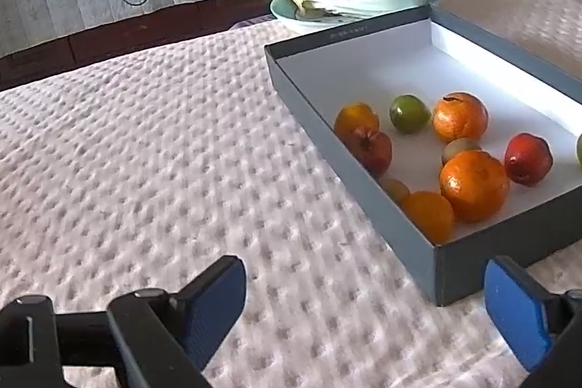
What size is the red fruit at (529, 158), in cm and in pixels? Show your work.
Real span ≈ 3.1 cm
Edges: (519, 184), (538, 136)
Apparent span = sqrt((538 - 519)^2 + (184 - 136)^2) = 52 px
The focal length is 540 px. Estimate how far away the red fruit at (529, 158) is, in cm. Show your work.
Distance = focal length * real span / apparent span = 540 * 3.1 / 52 = 32.2 cm
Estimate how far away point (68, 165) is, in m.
0.412
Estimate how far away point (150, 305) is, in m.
0.094
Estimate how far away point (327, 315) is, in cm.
26.0
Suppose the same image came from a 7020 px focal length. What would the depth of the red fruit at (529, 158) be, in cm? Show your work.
Distance = focal length * real span / apparent span = 7020 * 3.1 / 52 = 418.5 cm
